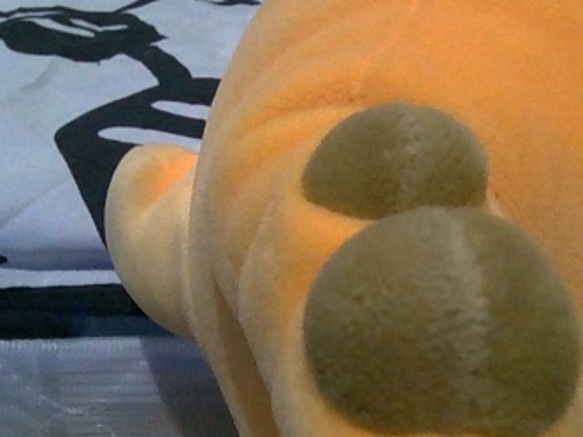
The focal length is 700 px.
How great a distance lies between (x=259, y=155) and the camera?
91 mm

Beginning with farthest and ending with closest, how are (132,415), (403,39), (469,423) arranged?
(132,415) > (403,39) > (469,423)

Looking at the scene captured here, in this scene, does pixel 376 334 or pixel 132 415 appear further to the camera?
pixel 132 415

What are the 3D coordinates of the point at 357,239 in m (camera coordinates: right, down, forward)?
(0.006, 0.002, 0.062)

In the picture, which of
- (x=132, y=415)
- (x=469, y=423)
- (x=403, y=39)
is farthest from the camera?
(x=132, y=415)

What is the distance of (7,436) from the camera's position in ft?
0.739

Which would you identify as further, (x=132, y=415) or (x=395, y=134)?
(x=132, y=415)

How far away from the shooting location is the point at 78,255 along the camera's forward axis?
20.7cm

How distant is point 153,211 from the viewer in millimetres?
154

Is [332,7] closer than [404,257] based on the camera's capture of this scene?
No

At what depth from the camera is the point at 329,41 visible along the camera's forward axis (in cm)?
9.9

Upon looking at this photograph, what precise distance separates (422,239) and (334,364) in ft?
0.043

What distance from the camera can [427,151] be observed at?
0.213 feet

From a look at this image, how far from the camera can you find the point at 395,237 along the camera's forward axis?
5.9 cm

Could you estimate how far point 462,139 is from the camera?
0.215ft

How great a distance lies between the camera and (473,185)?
0.213ft

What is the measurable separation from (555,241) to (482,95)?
0.022 m

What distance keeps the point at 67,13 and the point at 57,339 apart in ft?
0.732

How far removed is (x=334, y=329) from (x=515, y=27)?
59 mm

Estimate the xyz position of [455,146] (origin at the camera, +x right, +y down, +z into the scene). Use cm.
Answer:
(1.6, -0.7, 6.5)

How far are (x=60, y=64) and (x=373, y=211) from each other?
0.254m

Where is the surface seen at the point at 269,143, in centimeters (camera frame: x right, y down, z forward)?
(-0.3, -1.0, 9.1)
